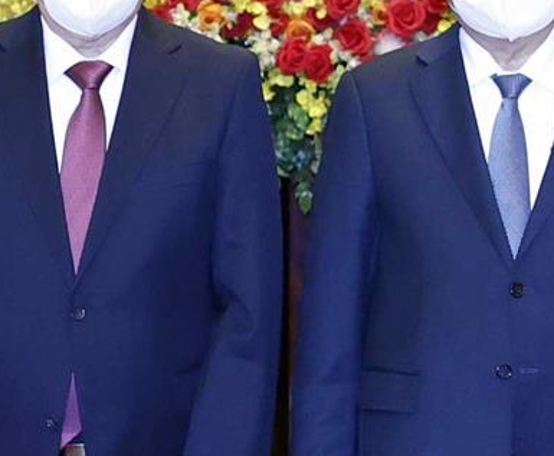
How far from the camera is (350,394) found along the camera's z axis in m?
5.98

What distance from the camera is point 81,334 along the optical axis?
576 cm

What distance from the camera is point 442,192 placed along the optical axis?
5919mm

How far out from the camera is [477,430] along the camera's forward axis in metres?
5.86

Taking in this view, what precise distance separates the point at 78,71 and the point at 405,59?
0.59 m

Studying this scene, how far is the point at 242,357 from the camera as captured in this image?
19.1ft

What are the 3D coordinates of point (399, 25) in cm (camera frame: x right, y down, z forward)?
(30, -50, 907)

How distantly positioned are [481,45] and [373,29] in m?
3.09

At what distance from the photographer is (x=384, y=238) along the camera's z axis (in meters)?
6.06

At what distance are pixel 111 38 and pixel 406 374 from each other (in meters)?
0.74

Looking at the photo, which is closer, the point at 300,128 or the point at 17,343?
the point at 17,343

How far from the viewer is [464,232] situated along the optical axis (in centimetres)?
587

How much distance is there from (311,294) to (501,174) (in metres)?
0.39

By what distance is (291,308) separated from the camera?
999 centimetres

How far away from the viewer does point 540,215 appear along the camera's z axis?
230 inches

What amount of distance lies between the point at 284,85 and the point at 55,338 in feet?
11.3

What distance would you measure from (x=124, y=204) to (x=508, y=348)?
0.65m

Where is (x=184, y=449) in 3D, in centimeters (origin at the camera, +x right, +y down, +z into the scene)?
(-15, 35, 582)

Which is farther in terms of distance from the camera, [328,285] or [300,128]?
[300,128]

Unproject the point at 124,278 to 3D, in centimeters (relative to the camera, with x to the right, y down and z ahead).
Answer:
(-24, 8, 578)
